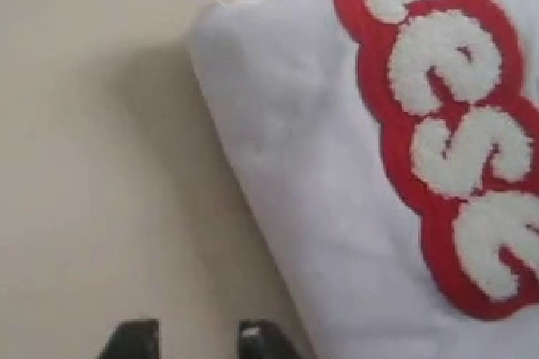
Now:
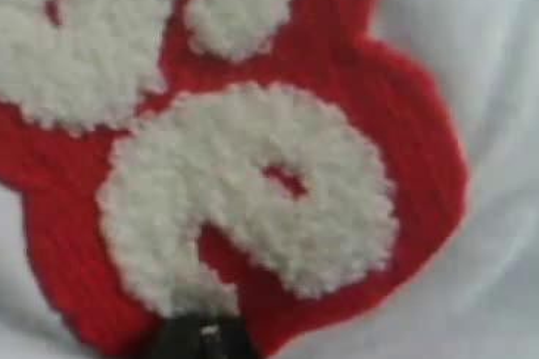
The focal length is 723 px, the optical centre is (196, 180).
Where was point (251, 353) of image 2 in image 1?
on the gripper
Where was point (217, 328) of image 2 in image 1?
on the gripper
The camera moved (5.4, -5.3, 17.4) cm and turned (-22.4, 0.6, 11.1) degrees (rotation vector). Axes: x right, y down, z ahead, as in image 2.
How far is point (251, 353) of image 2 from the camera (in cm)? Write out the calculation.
Same point in image 1: it moves with the camera, so can't triangulate
Depth ≈ 10.2 cm
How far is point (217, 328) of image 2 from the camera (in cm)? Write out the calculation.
Same point in image 1: it moves with the camera, so can't triangulate
Depth ≈ 11.1 cm
